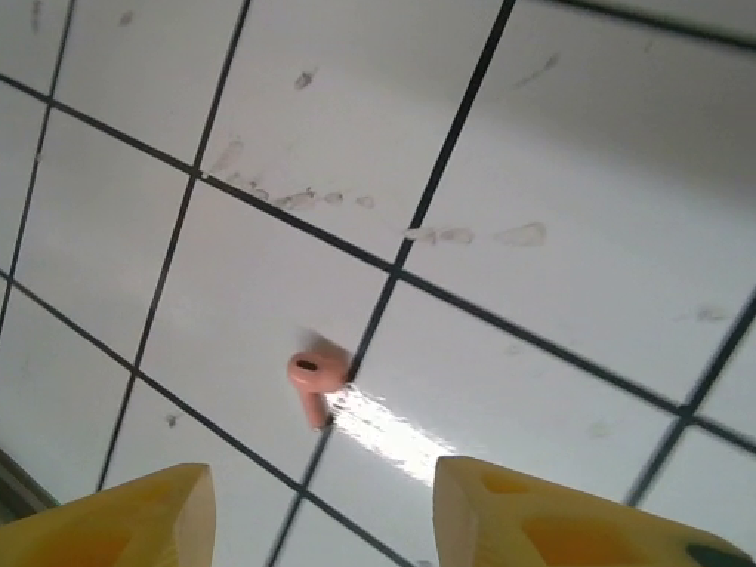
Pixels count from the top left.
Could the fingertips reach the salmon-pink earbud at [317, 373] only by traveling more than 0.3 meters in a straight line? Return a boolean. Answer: False
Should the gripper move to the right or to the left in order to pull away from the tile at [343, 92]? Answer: Left
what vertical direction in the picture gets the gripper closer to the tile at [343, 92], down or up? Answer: Up
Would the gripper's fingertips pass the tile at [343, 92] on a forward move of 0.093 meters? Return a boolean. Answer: False
